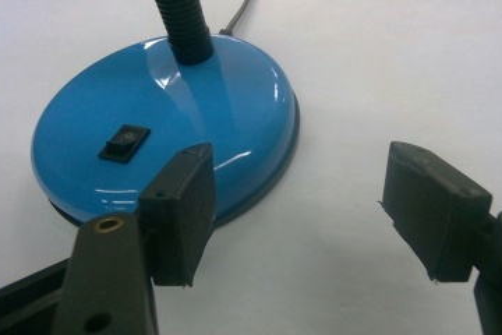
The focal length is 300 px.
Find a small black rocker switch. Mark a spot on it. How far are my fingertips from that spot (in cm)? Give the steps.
Where the fingertips would meet: pixel (302, 185), depth ≈ 11.2 cm
Small black rocker switch: pixel (126, 144), depth ≈ 13.5 cm
Forward = object depth − fingertip depth = 13.5 − 11.2 = 2.3 cm
Right of the fingertips ≈ -7.7 cm
Down from the fingertips ≈ -1.7 cm
Straight-line distance = √(forward² + right² + down²) = √(2.3² + (-7.7)² + (-1.7)²) = 8.2 cm
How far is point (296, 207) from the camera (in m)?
0.14
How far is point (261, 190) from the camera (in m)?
0.14
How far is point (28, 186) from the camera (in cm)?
15.9
